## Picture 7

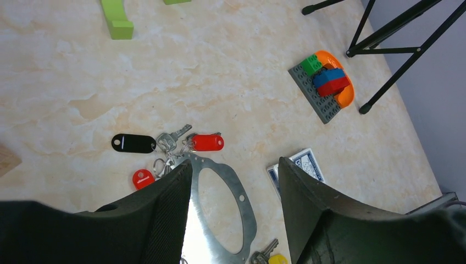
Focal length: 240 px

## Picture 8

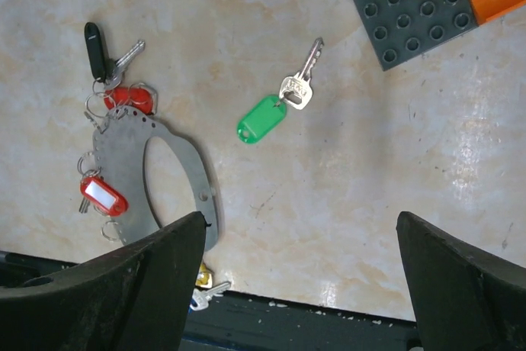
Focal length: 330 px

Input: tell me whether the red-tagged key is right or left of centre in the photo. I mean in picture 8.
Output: left
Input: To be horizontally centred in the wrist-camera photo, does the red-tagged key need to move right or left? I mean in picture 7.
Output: right
